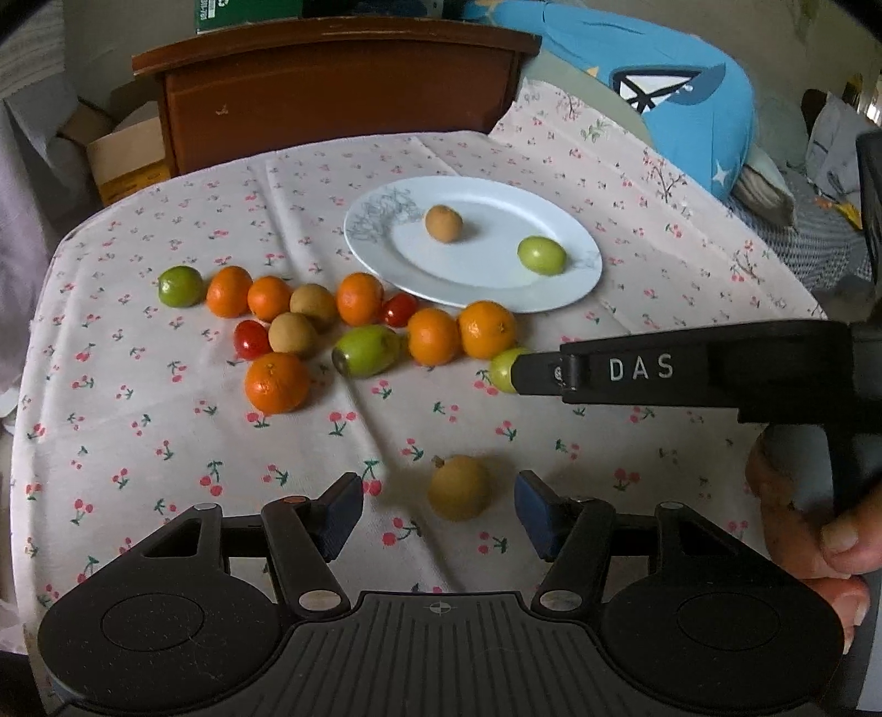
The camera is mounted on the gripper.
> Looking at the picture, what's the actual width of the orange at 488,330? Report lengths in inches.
1.2
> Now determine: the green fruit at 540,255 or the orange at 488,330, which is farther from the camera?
green fruit
